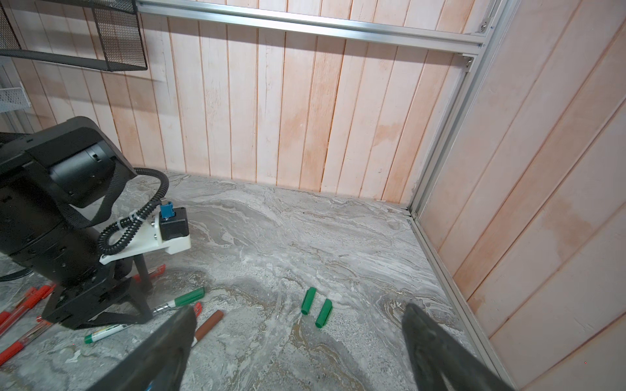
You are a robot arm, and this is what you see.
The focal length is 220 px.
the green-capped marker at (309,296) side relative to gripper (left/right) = right
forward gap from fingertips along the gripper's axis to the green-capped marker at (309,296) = 183 millimeters
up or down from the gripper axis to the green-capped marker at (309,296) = down
